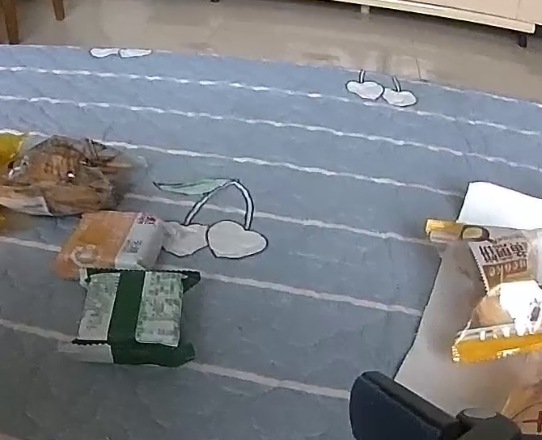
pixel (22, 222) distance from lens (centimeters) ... 32.5
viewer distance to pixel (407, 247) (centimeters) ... 33.3
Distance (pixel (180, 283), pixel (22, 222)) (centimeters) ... 11.4
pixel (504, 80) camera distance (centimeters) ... 195.6
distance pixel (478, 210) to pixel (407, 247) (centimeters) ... 5.4
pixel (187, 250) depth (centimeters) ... 31.7
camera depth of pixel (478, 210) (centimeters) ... 34.9
